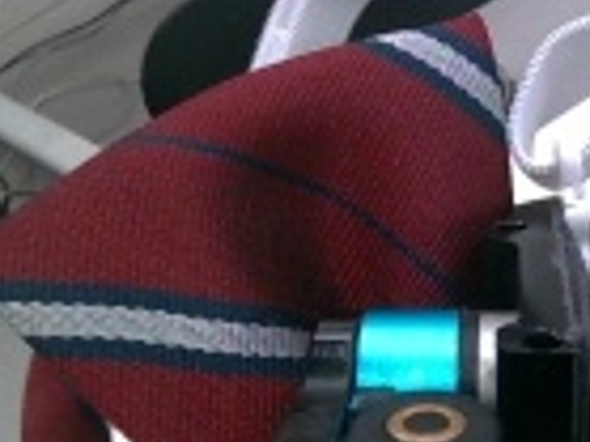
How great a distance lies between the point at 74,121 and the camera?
1.80 m

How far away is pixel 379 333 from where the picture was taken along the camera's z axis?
0.279 feet

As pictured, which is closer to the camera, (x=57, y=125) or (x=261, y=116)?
(x=261, y=116)

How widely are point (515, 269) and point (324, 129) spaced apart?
0.02 metres

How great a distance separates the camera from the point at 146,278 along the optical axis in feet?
0.29

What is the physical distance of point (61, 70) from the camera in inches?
76.48

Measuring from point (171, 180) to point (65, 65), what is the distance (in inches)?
76.28

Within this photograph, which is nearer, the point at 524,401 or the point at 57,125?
the point at 524,401

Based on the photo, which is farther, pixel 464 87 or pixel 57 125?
pixel 57 125

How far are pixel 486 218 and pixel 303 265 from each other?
0.068ft

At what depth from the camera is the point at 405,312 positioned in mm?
88

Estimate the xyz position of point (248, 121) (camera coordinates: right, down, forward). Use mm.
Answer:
(-4, -10, 92)

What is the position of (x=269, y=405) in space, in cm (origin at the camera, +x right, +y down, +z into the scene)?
(-0.2, 1.9, 9.5)

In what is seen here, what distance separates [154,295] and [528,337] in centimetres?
3.5

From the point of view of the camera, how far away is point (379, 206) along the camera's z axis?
95 mm

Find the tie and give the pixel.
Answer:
[235, 214]

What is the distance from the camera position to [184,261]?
3.55 inches

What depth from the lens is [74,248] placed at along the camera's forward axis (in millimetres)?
90
